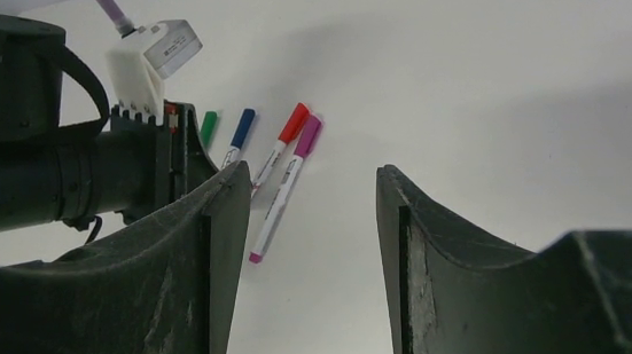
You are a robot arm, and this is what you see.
Would the blue-capped pen at x=247, y=118 survive a crop that discards everything to the left of the gripper?
no
Are both of these false from the camera's view: 'the blue-capped pen at x=247, y=118 is left of the gripper' and 'the gripper is right of the blue-capped pen at x=247, y=118'?
no
